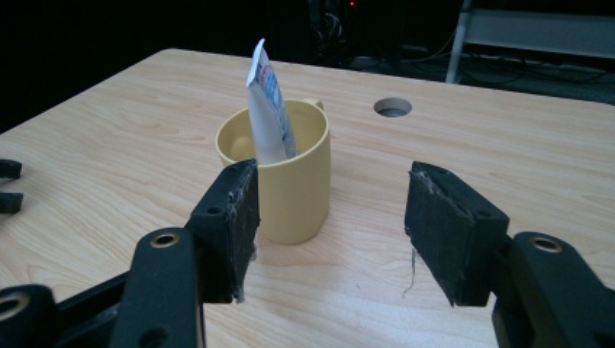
**Question:** What's the camera's distance to point (430, 61) in cm? Answer in a sentence.
**Answer:** From the lens, point (430, 61) is about 187.5 centimeters away.

**Question:** I want to know how far point (396, 138) is from the camera. Answer in cm. Answer in a sentence.
**Answer:** The camera sees point (396, 138) at a depth of 37.2 centimeters.

**Question:** Camera-to-point (64, 186) range in cm? Answer in a sentence.
**Answer:** Relative to the camera, point (64, 186) sits at a depth of 38.5 centimeters.

**Question:** Distance from point (296, 45) to point (609, 173) in cm? Answer in a sentence.
**Answer:** The Euclidean distance from point (609, 173) to point (296, 45) measures 142.4 centimeters.

**Question:** is point (296, 45) further away than 60 centimeters from cam
Reply YES or NO.
**Answer:** YES

**Question:** Along the optical axis, what's the offset from point (329, 147) to point (609, 173) in cm? Answer in a sentence.
**Answer:** The difference in camera distance, point (609, 173) minus point (329, 147), is 5.9 centimeters.

**Question:** Kindly provide the distance between point (329, 147) and point (119, 34). Answer in cm. Answer in a sentence.
**Answer:** A string stretched from point (329, 147) to point (119, 34) would measure 110.0 centimeters.

